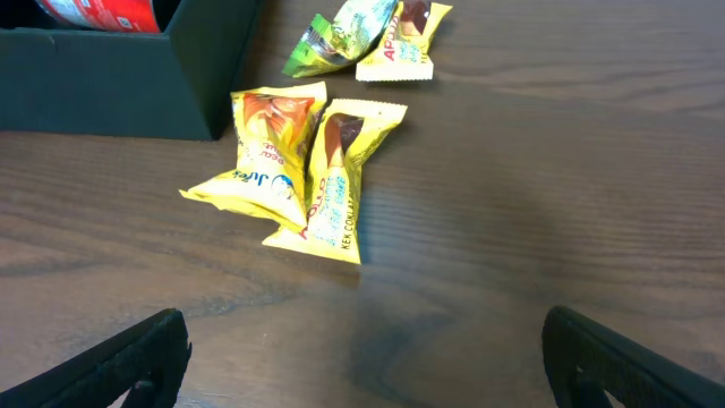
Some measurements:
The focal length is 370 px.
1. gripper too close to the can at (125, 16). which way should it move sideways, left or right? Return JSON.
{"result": "right"}
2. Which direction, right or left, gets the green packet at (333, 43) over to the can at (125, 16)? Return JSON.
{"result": "left"}
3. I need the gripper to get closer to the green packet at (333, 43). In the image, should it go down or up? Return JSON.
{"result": "up"}
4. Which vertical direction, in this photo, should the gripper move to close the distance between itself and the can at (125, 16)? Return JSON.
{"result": "up"}
